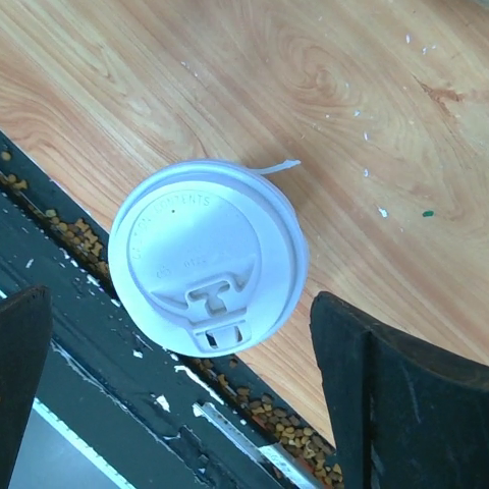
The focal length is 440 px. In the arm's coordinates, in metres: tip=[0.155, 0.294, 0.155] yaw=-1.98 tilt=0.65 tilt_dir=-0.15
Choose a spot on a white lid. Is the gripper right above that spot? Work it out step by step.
White lid: at (209, 257)
Spot straight below the gripper: (200, 263)
Error right in the picture ~ 0.004 m
Error up in the picture ~ 0.003 m
Picture right, in the arm's axes = (cos(yaw), sin(yaw)) = (cos(-1.98), sin(-1.98)) = (-0.398, -0.917)
Picture up, in the arm's axes = (-sin(yaw), cos(yaw)) = (0.917, -0.398)
Move = error right * picture right + error up * picture up = 0.004 * (-0.398, -0.917) + 0.003 * (0.917, -0.398) = (0.001, -0.005) m
Goal = tip + move = (0.155, 0.294) + (0.001, -0.005) = (0.156, 0.289) m
Length of the move = sqrt(0.001**2 + (-0.005)**2) = 0.005 m
Lined up (within 0.02 m)? 0.005 < 0.02, so yes
